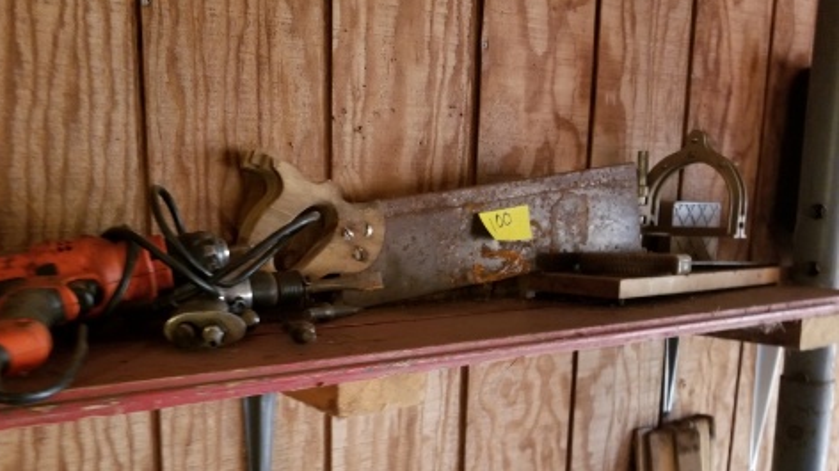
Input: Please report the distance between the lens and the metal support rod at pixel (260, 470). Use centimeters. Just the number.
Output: 112
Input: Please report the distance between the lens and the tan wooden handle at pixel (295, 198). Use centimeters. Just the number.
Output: 106
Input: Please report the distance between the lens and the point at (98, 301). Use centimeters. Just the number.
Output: 88
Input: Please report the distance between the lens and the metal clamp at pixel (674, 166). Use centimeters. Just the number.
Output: 124
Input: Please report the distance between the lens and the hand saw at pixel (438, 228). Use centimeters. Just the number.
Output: 111
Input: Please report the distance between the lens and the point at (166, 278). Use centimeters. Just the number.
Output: 93
